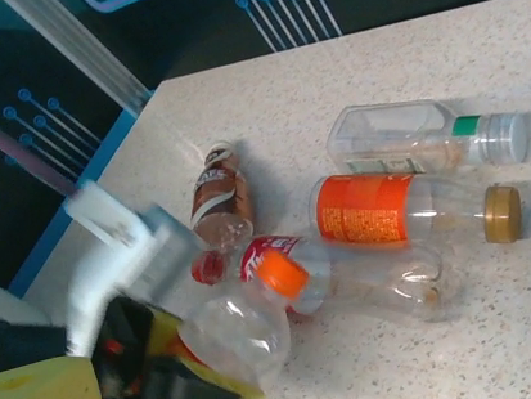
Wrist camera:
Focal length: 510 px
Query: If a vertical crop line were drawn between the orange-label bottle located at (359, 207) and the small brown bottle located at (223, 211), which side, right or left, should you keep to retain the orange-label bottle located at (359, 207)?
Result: Right.
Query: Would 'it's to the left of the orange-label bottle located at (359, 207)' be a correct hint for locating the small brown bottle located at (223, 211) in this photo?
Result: Yes.
